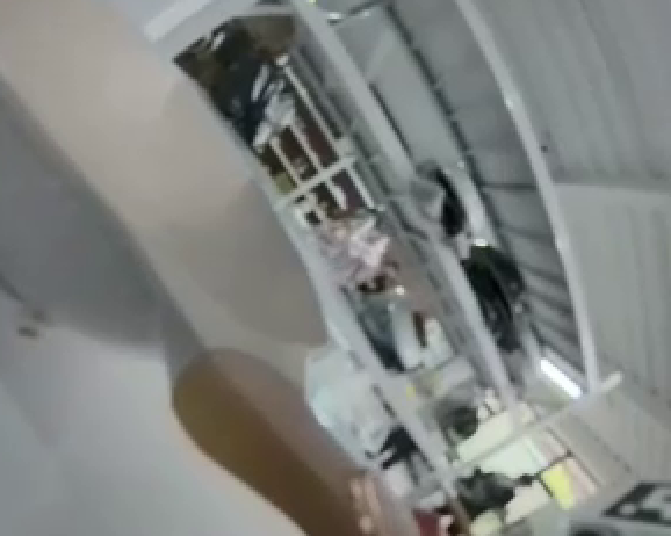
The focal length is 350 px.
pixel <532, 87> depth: 2.35 m
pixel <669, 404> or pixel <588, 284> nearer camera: pixel <669, 404>
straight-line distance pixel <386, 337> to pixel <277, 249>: 1.07 m
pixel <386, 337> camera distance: 1.33 m
